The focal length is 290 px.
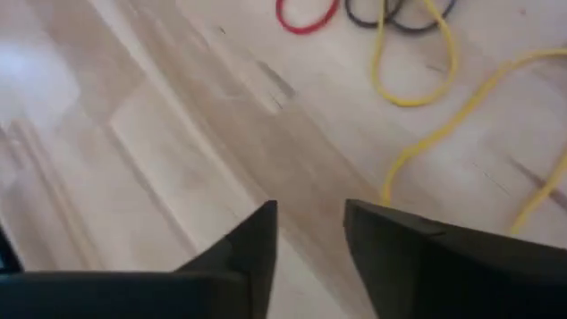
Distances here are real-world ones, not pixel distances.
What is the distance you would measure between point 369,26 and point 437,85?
0.042 metres

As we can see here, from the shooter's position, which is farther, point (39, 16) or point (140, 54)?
point (39, 16)

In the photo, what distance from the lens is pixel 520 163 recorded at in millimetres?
118

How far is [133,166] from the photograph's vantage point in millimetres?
187

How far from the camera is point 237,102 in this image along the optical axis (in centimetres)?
16.2

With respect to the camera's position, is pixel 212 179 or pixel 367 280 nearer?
pixel 367 280

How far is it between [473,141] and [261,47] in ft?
0.369

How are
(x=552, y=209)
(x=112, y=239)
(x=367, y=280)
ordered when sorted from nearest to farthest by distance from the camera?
(x=367, y=280)
(x=552, y=209)
(x=112, y=239)

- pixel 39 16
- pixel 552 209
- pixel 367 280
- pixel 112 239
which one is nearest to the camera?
pixel 367 280

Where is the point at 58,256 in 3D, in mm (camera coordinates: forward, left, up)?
(212, 167, -72)

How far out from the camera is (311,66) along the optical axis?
5.79 inches

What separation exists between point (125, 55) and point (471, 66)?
7.79 inches

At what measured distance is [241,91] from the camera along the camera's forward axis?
0.161 meters

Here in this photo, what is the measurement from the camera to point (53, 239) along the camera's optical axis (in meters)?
0.214

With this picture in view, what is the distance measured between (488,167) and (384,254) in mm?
84

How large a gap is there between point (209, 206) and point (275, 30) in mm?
104

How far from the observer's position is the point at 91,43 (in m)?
0.199

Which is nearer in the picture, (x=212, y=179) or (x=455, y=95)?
(x=455, y=95)

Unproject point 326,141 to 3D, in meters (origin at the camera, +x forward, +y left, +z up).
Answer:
(0.145, -0.022, 0.009)

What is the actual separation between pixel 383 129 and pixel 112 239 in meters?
0.186

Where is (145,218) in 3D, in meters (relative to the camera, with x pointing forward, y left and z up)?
(0.184, 0.089, -0.038)

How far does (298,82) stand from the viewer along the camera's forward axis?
15.0 centimetres

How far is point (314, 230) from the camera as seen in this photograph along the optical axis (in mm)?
148
